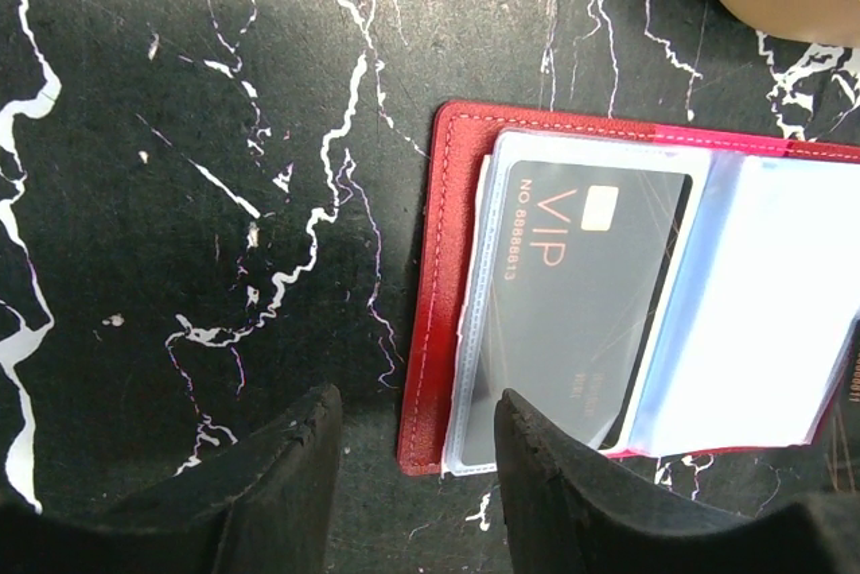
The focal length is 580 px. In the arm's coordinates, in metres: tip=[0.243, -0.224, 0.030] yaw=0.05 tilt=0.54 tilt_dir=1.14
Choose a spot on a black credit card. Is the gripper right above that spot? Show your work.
Black credit card: pixel (591, 216)
Spot straight below the gripper: (403, 375)
Offset right in the image ≈ 0.046 m
Offset up in the image ≈ 0.044 m
Image right, in the arm's axes = (cos(yaw), sin(yaw)) = (cos(0.05), sin(0.05)) = (0.999, 0.050)
Image up, in the arm's axes = (-sin(yaw), cos(yaw)) = (-0.050, 0.999)
Move = offset right × image right + offset up × image up = 0.046 × (0.999, 0.050) + 0.044 × (-0.050, 0.999) = (0.044, 0.046) m
Goal = tip + move = (0.243, -0.224) + (0.044, 0.046) = (0.287, -0.178) m
Length of the move = √(0.044² + 0.046²) = 0.064 m
Lined up (within 0.02 m)? 0.064 ≥ 0.02, so no
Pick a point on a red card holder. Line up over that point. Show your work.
Red card holder: pixel (471, 121)
Spot straight below the gripper: (403, 375)
Offset right in the image ≈ 0.016 m
Offset up in the image ≈ 0.065 m
Image right, in the arm's axes = (cos(yaw), sin(yaw)) = (cos(0.05), sin(0.05)) = (0.999, 0.050)
Image up, in the arm's axes = (-sin(yaw), cos(yaw)) = (-0.050, 0.999)
Move = offset right × image right + offset up × image up = 0.016 × (0.999, 0.050) + 0.065 × (-0.050, 0.999) = (0.013, 0.066) m
Goal = tip + move = (0.243, -0.224) + (0.013, 0.066) = (0.256, -0.158) m
Length of the move = √(0.013² + 0.066²) = 0.067 m
Already lined up (within 0.02 m)? 0.067 ≥ 0.02, so no
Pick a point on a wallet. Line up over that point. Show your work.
Wallet: pixel (754, 155)
Spot straight below the gripper: (403, 375)
Offset right in the image ≈ 0.097 m
Offset up in the image ≈ 0.056 m
Image right, in the arm's axes = (cos(yaw), sin(yaw)) = (cos(0.05), sin(0.05)) = (0.999, 0.050)
Image up, in the arm's axes = (-sin(yaw), cos(yaw)) = (-0.050, 0.999)
Move = offset right × image right + offset up × image up = 0.097 × (0.999, 0.050) + 0.056 × (-0.050, 0.999) = (0.094, 0.061) m
Goal = tip + move = (0.243, -0.224) + (0.094, 0.061) = (0.337, -0.163) m
Length of the move = √(0.094² + 0.061²) = 0.112 m
Already lined up (within 0.02 m)? 0.112 ≥ 0.02, so no
